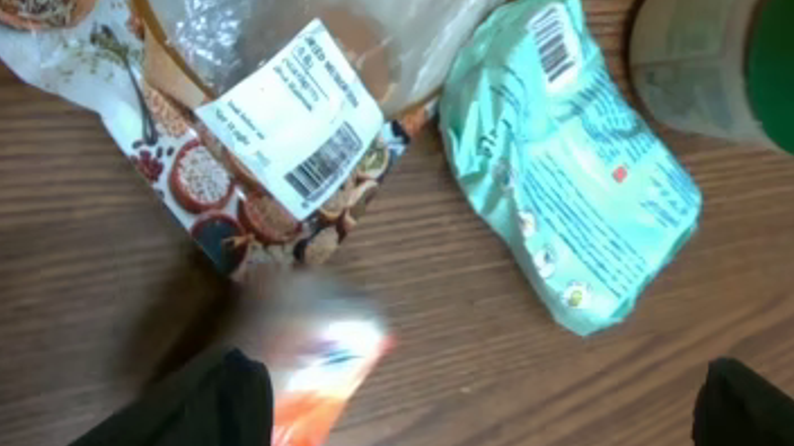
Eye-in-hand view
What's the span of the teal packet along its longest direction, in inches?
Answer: 4.4 in
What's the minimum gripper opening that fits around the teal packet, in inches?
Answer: 2.7 in
